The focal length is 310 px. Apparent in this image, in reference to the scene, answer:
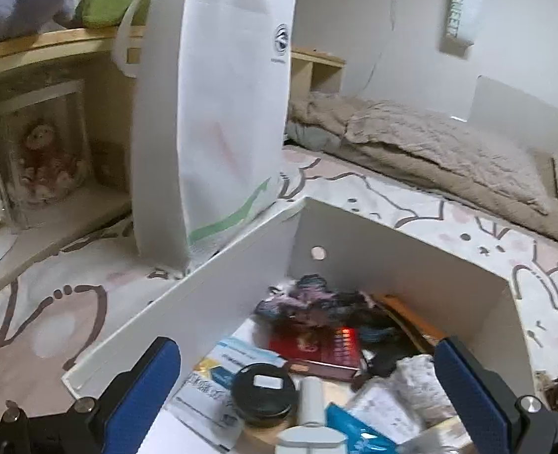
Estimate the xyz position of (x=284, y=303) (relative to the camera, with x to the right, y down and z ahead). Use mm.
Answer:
(5, 72, 283)

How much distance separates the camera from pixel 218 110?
0.312m

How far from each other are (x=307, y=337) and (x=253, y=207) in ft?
0.713

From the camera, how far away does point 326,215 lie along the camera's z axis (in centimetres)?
34.8

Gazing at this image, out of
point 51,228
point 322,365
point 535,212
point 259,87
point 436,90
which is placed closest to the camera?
point 322,365

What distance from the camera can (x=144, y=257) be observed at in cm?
37.1

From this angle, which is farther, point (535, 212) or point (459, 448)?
point (535, 212)

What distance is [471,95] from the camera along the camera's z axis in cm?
95.9

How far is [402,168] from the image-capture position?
78.2 centimetres

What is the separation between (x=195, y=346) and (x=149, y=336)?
0.226 feet

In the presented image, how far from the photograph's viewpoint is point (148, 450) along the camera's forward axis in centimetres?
17.4

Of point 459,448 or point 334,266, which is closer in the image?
point 459,448

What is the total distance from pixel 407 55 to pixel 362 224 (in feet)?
3.521

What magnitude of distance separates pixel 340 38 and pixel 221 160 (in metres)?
1.120

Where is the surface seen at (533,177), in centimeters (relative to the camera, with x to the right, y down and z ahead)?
(79.7, -17.9, 70.6)

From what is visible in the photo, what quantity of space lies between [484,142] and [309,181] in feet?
2.087

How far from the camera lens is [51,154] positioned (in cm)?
40.6

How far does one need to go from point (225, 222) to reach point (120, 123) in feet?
0.808

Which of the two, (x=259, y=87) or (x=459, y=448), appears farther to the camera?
(x=259, y=87)

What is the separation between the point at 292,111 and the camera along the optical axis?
0.919 meters

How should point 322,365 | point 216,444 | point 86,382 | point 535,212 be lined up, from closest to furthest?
point 86,382
point 216,444
point 322,365
point 535,212

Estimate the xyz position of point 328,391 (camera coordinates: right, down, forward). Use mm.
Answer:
(39, 134, 222)

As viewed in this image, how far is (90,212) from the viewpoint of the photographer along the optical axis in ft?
1.371
